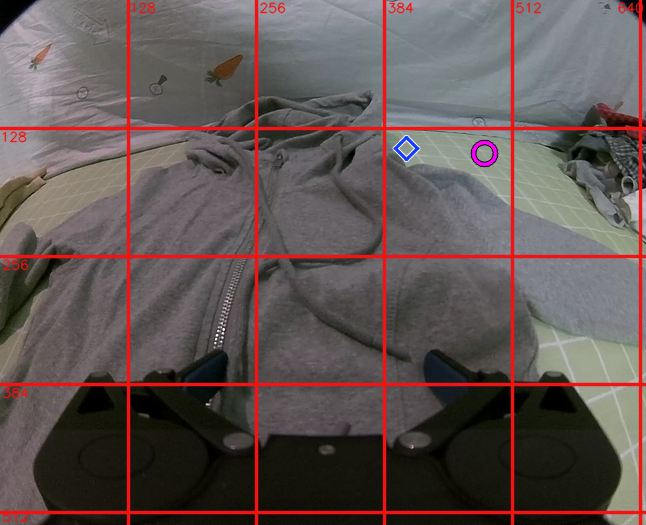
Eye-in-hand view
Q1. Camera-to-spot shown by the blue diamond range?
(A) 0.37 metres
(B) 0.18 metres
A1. (A) 0.37 metres

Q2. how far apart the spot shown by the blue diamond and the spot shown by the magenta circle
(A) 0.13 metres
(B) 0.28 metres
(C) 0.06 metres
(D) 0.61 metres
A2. (A) 0.13 metres

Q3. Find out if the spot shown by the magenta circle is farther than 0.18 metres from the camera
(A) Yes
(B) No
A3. (A) Yes

